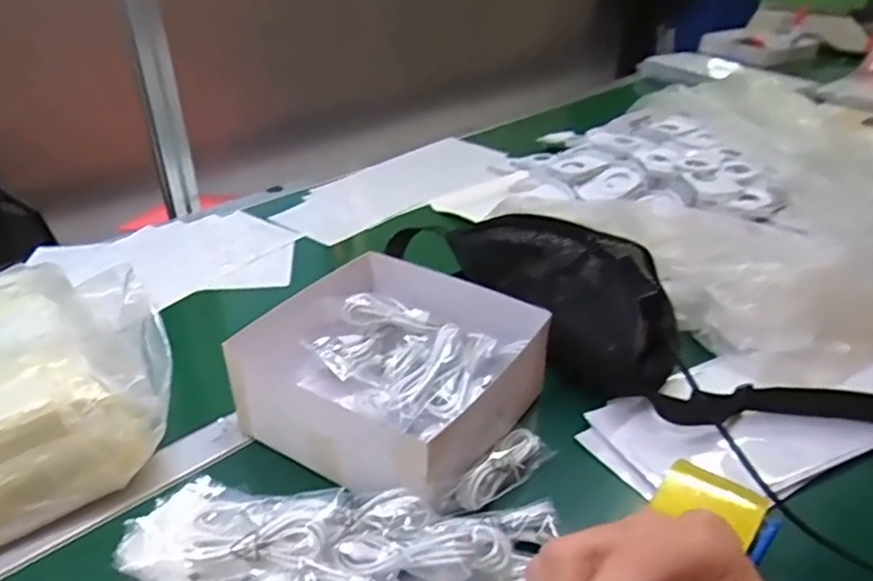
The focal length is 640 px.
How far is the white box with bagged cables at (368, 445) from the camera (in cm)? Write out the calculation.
Endpoints: (227, 375), (544, 375)
True span ≈ 28.2 cm
Span in pixels = 544 − 227 = 317 px
Distance from the camera = focal length × true span / span in pixels = 640 × 28.2 / 317 = 56.9 cm
